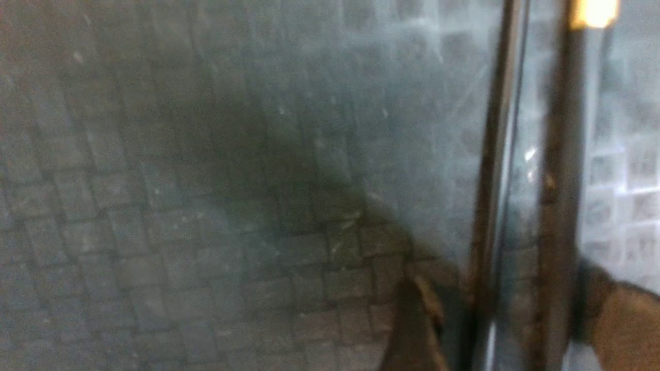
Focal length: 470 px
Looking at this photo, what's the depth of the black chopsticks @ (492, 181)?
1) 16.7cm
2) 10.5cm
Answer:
2
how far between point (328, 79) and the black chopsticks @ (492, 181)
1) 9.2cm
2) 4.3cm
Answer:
2
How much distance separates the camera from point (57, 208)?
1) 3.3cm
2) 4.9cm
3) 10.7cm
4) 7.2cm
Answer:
3
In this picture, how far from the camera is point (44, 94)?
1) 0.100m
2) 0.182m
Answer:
1
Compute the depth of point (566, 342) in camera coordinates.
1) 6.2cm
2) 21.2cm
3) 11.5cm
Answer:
3
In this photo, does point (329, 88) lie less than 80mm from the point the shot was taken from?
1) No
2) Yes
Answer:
1
